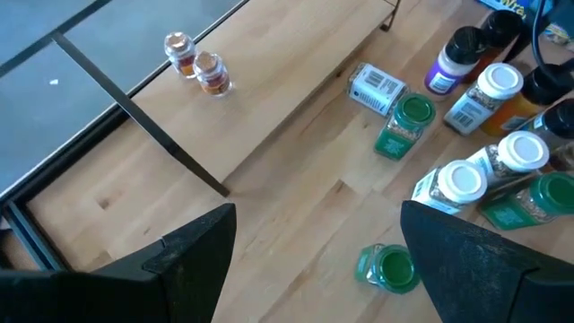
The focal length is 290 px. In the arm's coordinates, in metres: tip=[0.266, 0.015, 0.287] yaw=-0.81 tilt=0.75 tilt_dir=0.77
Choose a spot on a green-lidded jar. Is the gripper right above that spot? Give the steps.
Green-lidded jar: at (411, 117)
Where the gripper would land: (301, 265)
Gap right in the image ≈ 0.126 m
Gap up in the image ≈ 0.152 m
Image right, in the arm's axes = (cos(yaw), sin(yaw)) = (cos(-0.81), sin(-0.81)) = (0.689, -0.724)
Image up, in the arm's axes = (-sin(yaw), cos(yaw)) = (0.724, 0.689)
Move = gap right × image right + gap up × image up = 0.126 × (0.689, -0.724) + 0.152 × (0.724, 0.689) = (0.197, 0.014) m
New position = tip + move = (0.266, 0.015) + (0.197, 0.014) = (0.463, 0.029) m
Length of the move = √(0.197² + 0.014²) = 0.197 m
Lined up (within 0.02 m)? 0.197 ≥ 0.02, so no
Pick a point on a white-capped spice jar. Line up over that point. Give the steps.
White-capped spice jar: at (507, 160)
Where the gripper would land: (301, 265)
Gap right in the image ≈ 0.223 m
Gap up in the image ≈ 0.098 m
Image right, in the arm's axes = (cos(yaw), sin(yaw)) = (cos(-0.81), sin(-0.81)) = (0.689, -0.724)
Image up, in the arm's axes = (-sin(yaw), cos(yaw)) = (0.724, 0.689)
Move = gap right × image right + gap up × image up = 0.223 × (0.689, -0.724) + 0.098 × (0.724, 0.689) = (0.225, -0.094) m
New position = tip + move = (0.266, 0.015) + (0.225, -0.094) = (0.491, -0.079) m
Length of the move = √(0.225² + (-0.094)²) = 0.244 m
Lined up already (within 0.02 m)? 0.244 ≥ 0.02, so no
